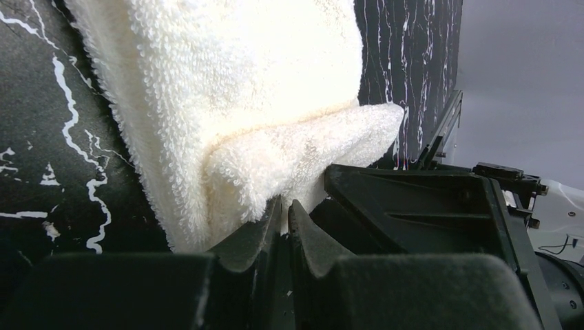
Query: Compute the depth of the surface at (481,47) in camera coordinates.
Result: ~58.7 centimetres.
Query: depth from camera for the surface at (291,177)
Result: ~13.5 centimetres.
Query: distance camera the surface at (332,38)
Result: ~17.2 centimetres.
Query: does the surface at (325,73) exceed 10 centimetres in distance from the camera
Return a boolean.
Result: True
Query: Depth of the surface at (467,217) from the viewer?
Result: ~14.3 centimetres.
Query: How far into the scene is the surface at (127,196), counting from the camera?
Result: ~9.9 centimetres.
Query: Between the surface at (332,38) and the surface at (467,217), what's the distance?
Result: ~12.0 centimetres.
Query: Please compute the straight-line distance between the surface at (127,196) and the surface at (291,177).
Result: ~6.6 centimetres.
